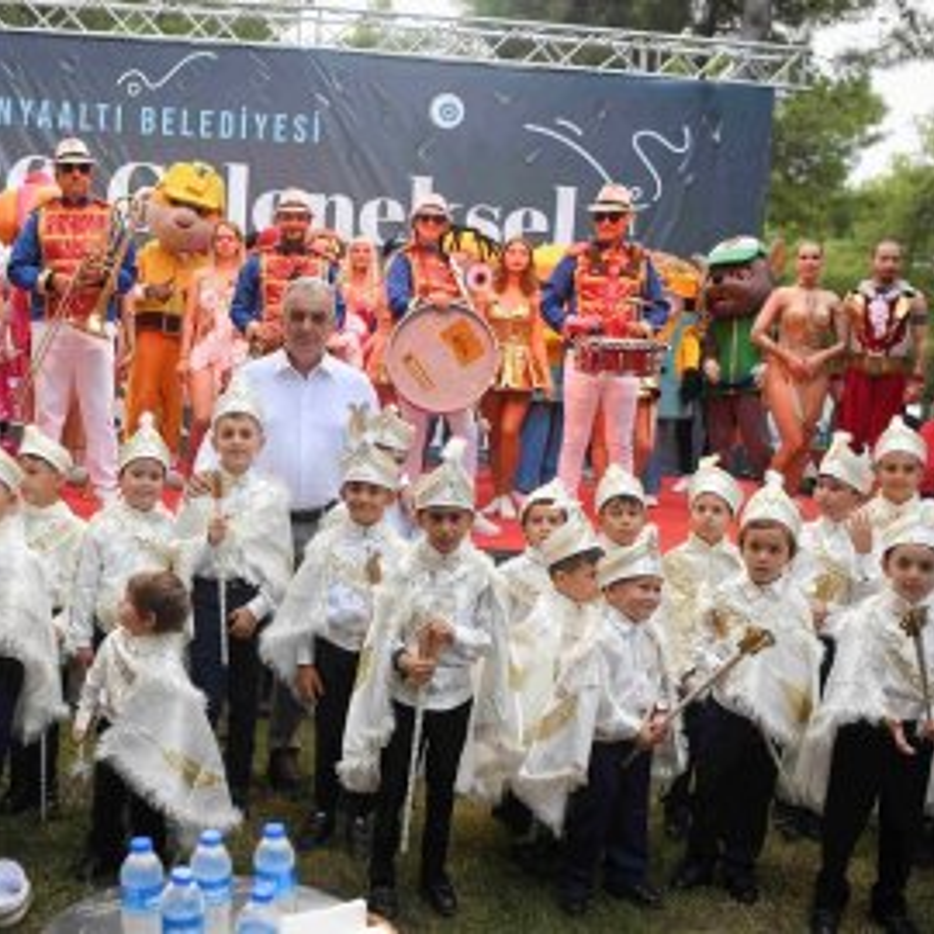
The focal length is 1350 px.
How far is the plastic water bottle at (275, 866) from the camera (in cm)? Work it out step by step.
Edges: (279, 820), (281, 909)
Real size ≈ 24.5 cm
Size in the image = √((281 − 279)² + (909 − 820)²) = 89 px
Distance = focal length × real size ÷ size in the image = 1350 × 24.5 ÷ 89 = 371.6 cm
